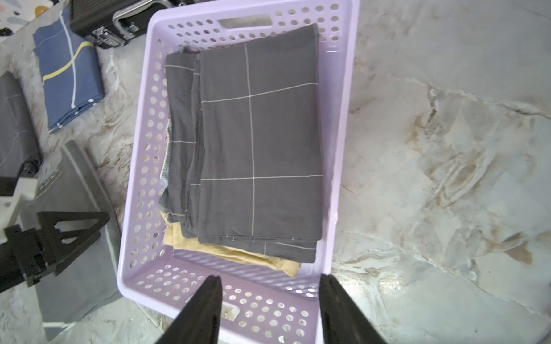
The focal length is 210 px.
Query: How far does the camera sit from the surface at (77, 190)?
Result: 37.3 cm
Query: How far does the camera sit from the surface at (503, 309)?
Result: 21.5 cm
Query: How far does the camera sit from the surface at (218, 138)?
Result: 24.3 cm
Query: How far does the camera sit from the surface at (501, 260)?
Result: 21.7 cm
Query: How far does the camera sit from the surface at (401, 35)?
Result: 24.8 cm
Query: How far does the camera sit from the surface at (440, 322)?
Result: 23.0 cm
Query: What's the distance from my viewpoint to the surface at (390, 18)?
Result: 25.1 cm
